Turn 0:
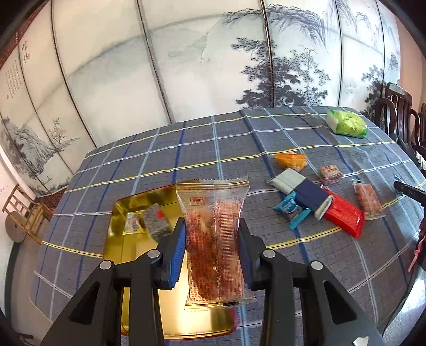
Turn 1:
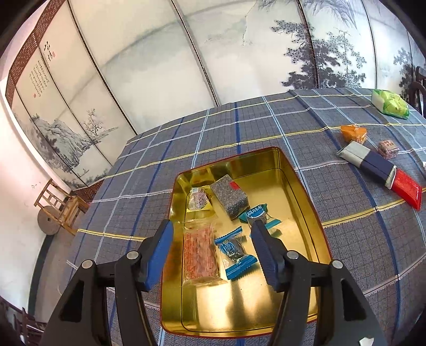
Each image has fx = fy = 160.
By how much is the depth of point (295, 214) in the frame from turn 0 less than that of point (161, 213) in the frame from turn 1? 6.2 cm.
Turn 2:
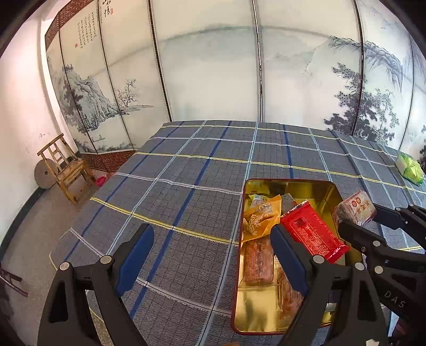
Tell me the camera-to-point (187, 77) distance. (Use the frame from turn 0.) 57.6 cm.
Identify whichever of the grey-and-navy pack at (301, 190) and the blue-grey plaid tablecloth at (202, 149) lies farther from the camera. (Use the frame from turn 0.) The blue-grey plaid tablecloth.
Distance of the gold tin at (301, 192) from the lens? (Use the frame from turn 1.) 17.7 cm.
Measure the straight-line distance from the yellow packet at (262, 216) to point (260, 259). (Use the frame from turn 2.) 5.9 cm.
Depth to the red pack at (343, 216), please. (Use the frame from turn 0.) 20.1 cm.
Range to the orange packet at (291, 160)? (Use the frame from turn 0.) 28.9 cm.
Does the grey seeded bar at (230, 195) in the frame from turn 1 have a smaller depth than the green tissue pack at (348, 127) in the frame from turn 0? Yes.
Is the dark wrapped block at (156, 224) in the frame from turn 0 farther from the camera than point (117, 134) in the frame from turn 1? No.
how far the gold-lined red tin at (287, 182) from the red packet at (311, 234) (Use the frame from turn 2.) 10.5 cm.
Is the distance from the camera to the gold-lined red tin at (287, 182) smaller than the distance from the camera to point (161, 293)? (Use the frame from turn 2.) No.
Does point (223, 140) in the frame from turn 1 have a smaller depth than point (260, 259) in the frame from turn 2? No.
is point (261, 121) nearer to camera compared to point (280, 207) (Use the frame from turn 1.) No.
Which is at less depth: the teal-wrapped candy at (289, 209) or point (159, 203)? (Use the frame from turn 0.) The teal-wrapped candy at (289, 209).
